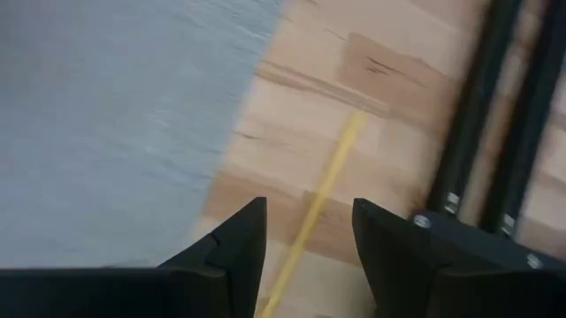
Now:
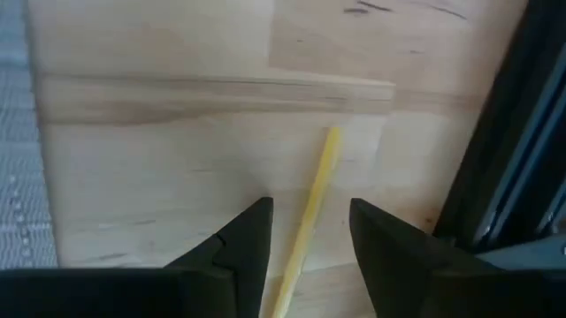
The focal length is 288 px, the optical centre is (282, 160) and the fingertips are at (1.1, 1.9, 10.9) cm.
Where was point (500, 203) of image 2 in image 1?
[458, 189]
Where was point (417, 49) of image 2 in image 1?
[403, 95]
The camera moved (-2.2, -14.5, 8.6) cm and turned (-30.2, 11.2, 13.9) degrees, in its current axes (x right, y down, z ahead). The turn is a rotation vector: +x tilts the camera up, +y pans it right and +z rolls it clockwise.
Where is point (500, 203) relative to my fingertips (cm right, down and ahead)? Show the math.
Match in image 1: (458, 189)
Lens distortion: small
With the camera's turn undone = (458, 189) rotated by (30.2, -11.2, -13.9) degrees = (387, -5)
Parallax in y = -5 − 203 = -208 px
Pixels from centre = -5 − 160 = -165 px
Depth = (focal length × move down − pixels from centre × move ahead) / parallax = (288 × (-14.5) − (-165) × 8.6) / (-208) = (-4176 − (-1419)) / (-208) = -2757 / (-208) = 13.3 cm
Right of the camera = (x − centre x) × depth / focal length = (500 − 282) × 13.3 / 288 = 10.1 cm
Down from the camera = (y − centre y) × depth / focal length = (203 − 160) × 13.3 / 288 = 2.0 cm
Offset = (right, down, depth) − fingertips = (10.1, 2.0, 13.3) − (1.1, 1.9, 10.9) = (9.0, 0.1, 2.4) cm
Between the fingers? no
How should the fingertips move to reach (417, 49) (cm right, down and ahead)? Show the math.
Match in image 1: (403, 95)
Lens distortion: small
With the camera's turn undone = (403, 95) rotated by (30.2, -11.2, -13.9) degrees = (324, -127)
Parallax in y = -127 − 49 = -176 px
Pixels from centre = -127 − 160 = -287 px
Depth = (focal length × move down − pixels from centre × move ahead) / parallax = (288 × (-14.5) − (-287) × 8.6) / (-176) = (-4176 − (-2468.2)) / (-176) = -1707.8 / (-176) = 9.7 cm
Right of the camera = (x − centre x) × depth / focal length = (417 − 282) × 9.7 / 288 = 4.5 cm
Down from the camera = (y − centre y) × depth / focal length = (49 − 160) × 9.7 / 288 = -3.7 cm
Offset = (right, down, depth) − fingertips = (4.5, -3.7, 9.7) − (1.1, 1.9, 10.9) = (3.4, -5.6, -1.2) cm
Between the fingers? no
